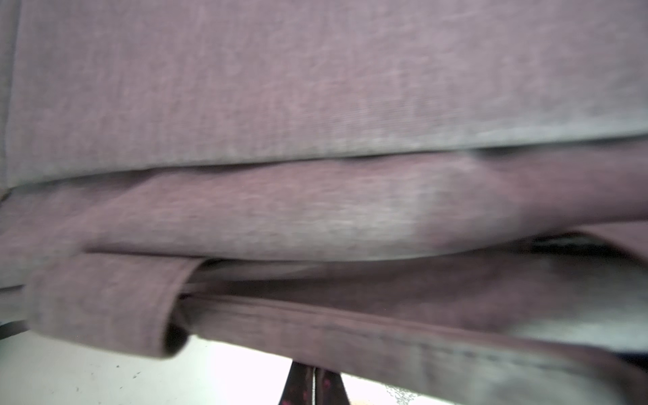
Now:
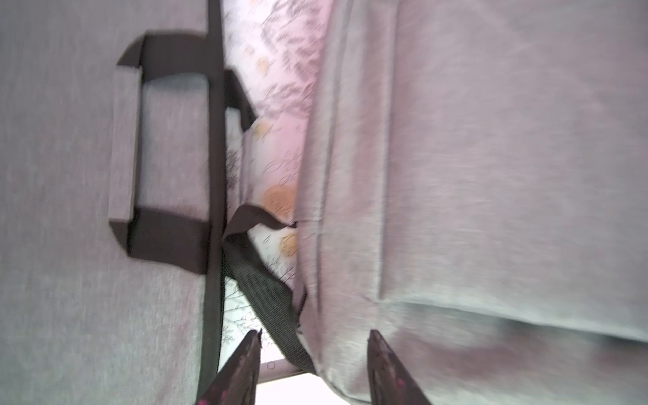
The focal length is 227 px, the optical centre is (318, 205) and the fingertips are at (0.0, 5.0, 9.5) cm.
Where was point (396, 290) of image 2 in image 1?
[9, 168]
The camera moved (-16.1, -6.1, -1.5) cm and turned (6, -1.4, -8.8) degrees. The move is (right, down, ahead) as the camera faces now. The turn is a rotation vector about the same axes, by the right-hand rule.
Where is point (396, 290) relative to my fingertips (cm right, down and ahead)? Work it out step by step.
In image 1: (9, 168)
Lens distortion: small
Without the rotation = (9, 168) rotated by (-6, 1.4, 8.8) degrees = (38, 149)
Disparity in x = 38 − 396 = -358 px
Pixels from centre = 38 − 318 = -280 px
Depth = (focal length × move right − pixels from centre × move ahead) / disparity = (227 × (-16.1) − (-280) × (-1.5)) / (-358) = (-3654.7 − 420) / (-358) = -4074.7 / (-358) = 11.4 cm
Right of the camera ≈ 3.9 cm
Down from the camera ≈ 4.0 cm
Offset = (right, down, depth) − fingertips = (3.9, 4.0, 11.4) − (0.0, 5.0, 9.5) = (3.9, -1.0, 1.9) cm
Between the fingers? no
